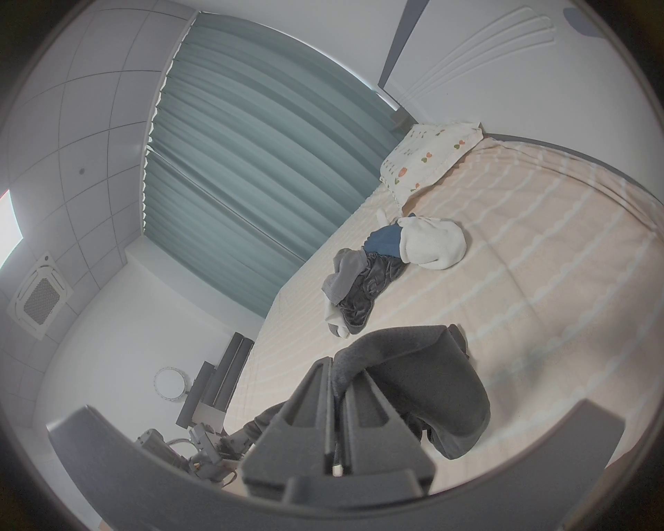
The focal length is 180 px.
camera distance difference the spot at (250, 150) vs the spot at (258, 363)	0.33 metres
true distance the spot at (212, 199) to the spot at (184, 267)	1.61 metres
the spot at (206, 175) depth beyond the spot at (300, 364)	0.92 metres
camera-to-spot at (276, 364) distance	0.82 metres
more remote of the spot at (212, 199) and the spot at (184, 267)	the spot at (184, 267)
